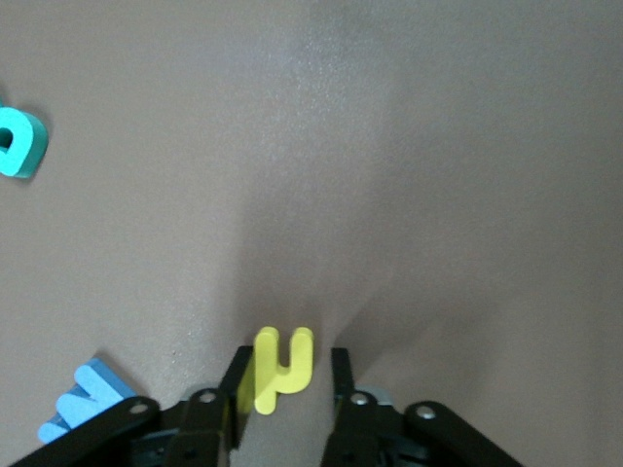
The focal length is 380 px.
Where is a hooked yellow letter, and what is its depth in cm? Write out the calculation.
Location: (275, 378)
Opposite edges: (255, 370), (311, 370)
Apparent size = 311 − 255 = 56 px
Real size ≈ 2.3 cm
Depth = focal length × real size ÷ apparent size = 380 × 2.3 ÷ 56 = 15.6 cm
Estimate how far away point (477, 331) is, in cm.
15.4
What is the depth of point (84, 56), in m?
0.15
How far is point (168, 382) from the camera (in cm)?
16.0
